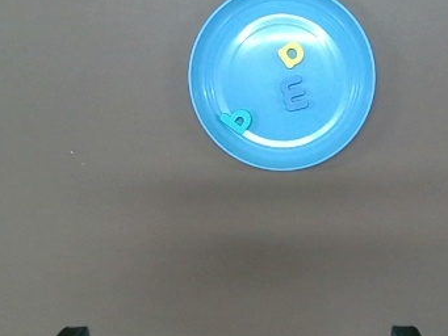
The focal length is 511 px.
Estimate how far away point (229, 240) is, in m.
0.593
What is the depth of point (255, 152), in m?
0.560
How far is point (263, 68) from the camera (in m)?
0.555
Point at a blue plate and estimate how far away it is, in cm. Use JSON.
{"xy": [244, 36], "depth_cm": 54.9}
